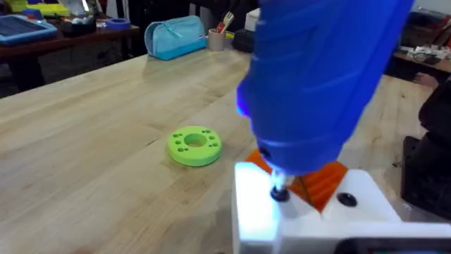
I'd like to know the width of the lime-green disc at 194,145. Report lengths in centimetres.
8.8 centimetres
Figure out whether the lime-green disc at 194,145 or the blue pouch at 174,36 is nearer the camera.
the lime-green disc
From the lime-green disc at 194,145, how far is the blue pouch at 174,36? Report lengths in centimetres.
44.6 centimetres
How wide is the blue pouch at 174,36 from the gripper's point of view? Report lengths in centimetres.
10.6 centimetres
